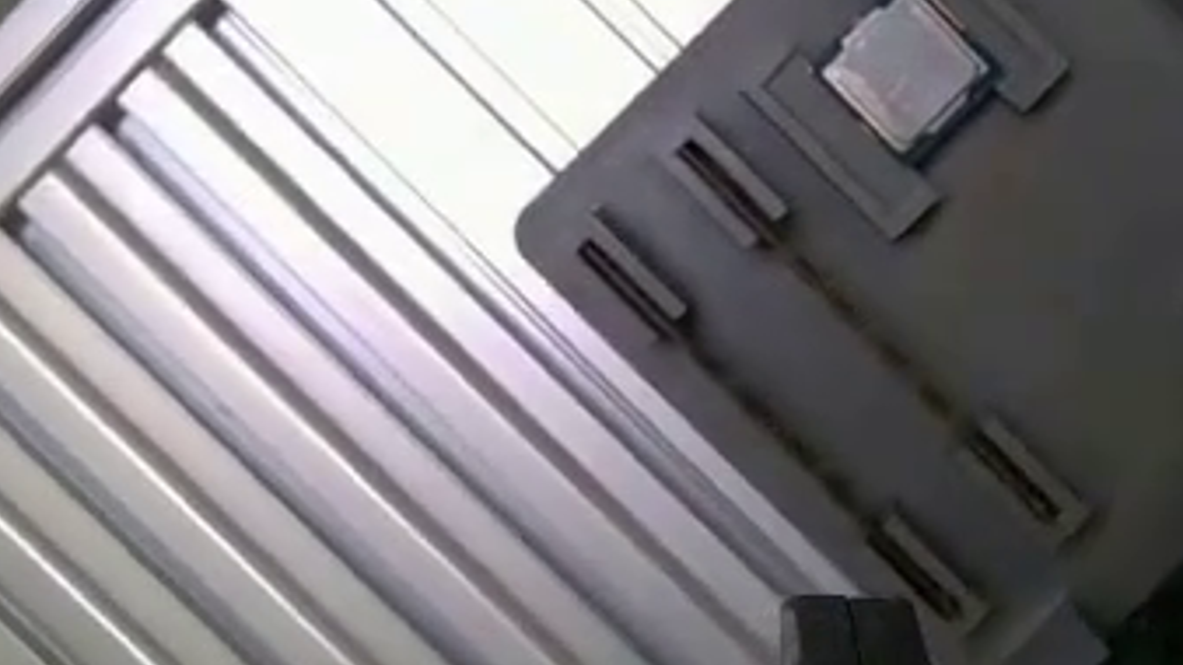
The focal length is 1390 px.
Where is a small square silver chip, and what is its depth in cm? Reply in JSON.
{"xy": [904, 68], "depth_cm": 35.2}
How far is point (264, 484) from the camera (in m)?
0.38
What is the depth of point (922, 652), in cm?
15.0
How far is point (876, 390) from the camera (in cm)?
36.7
